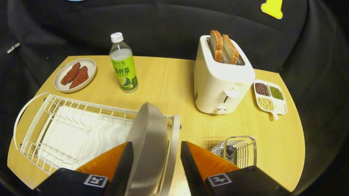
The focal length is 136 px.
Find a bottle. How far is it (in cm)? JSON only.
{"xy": [123, 62], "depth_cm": 32.4}
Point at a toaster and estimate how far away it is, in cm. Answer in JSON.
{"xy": [221, 79], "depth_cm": 25.3}
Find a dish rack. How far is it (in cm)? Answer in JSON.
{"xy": [72, 131], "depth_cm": 30.9}
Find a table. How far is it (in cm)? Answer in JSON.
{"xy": [171, 81], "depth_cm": 45.9}
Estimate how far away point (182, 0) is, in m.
0.388
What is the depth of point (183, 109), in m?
0.380
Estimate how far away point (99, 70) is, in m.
0.502
